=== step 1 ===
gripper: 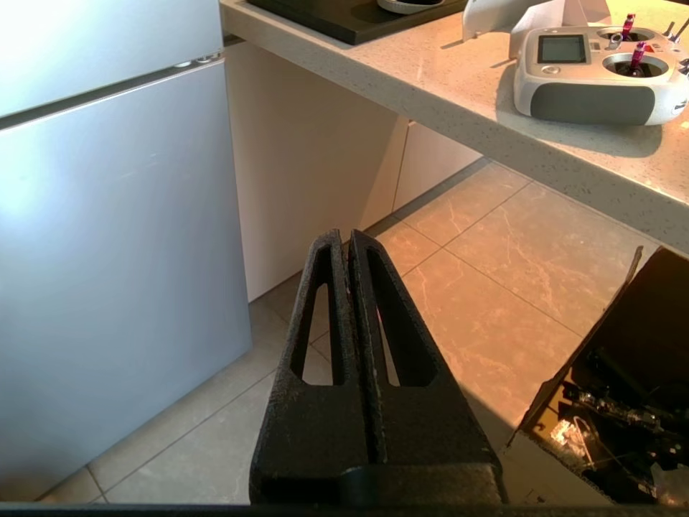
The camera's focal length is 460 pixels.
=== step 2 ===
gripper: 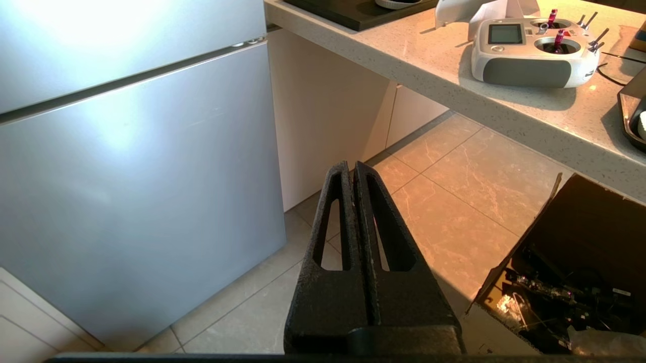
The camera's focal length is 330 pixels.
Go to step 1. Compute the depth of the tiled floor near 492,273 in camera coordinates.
1.436 m
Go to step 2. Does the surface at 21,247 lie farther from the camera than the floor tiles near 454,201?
no
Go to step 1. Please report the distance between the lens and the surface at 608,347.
1.111 m
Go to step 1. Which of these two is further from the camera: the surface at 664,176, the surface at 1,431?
the surface at 1,431
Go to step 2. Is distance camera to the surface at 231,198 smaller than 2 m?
yes
